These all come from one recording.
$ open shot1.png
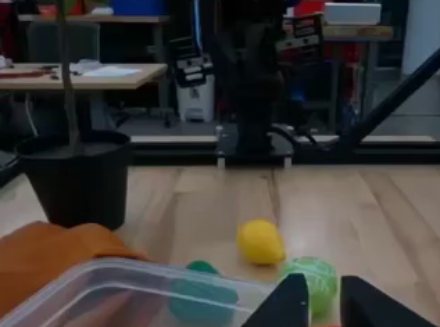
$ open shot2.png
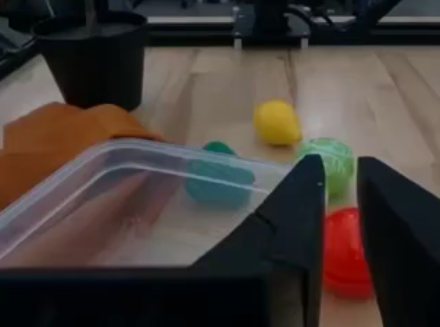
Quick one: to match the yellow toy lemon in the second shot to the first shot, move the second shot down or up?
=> down
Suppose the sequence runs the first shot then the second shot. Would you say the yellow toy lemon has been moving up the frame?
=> yes
